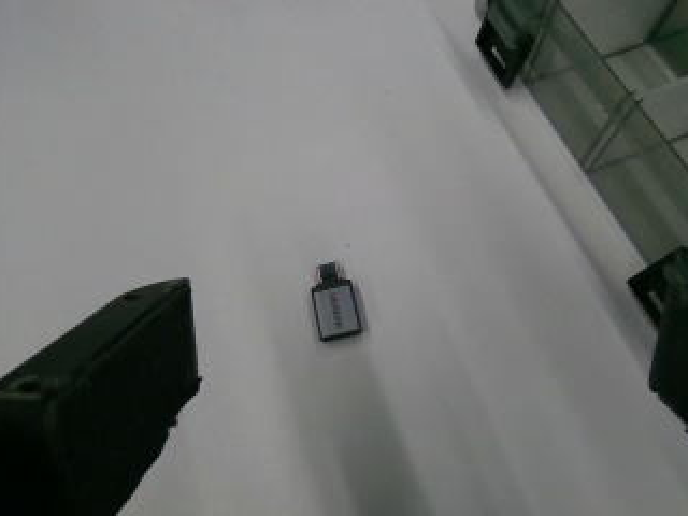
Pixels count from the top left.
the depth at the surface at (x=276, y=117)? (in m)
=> 0.198 m
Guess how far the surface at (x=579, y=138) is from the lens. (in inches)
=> 6.7 in
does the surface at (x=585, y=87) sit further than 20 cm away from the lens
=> No
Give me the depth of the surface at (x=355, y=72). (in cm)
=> 20.4 cm
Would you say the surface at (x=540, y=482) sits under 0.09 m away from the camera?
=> No
